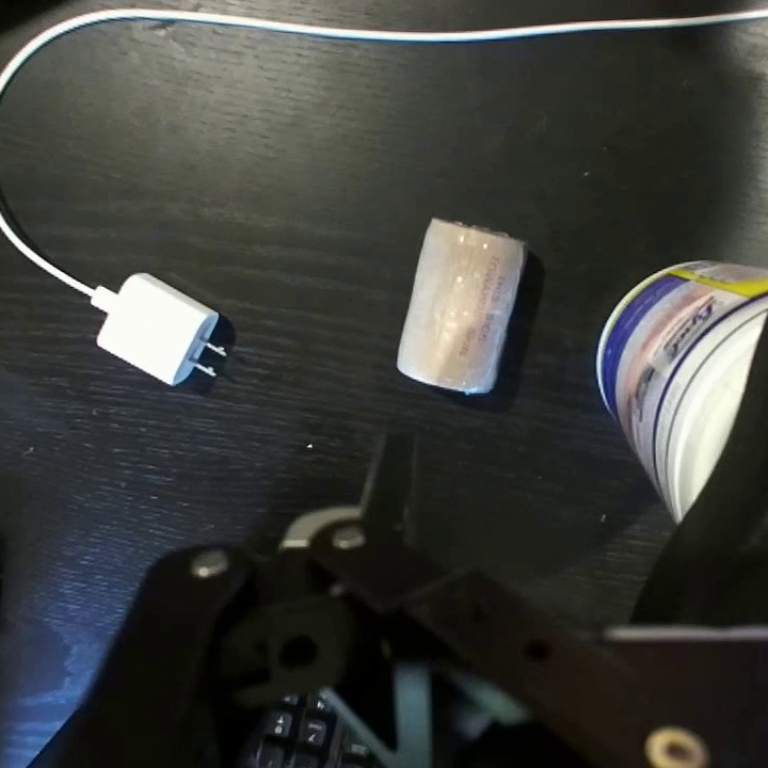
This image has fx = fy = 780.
The small wrapped roll is approximately 49 mm in width.
The distance from the camera to the white charger comes out to 397 mm.
From where the picture was taken, the small wrapped roll is about 372 mm away.
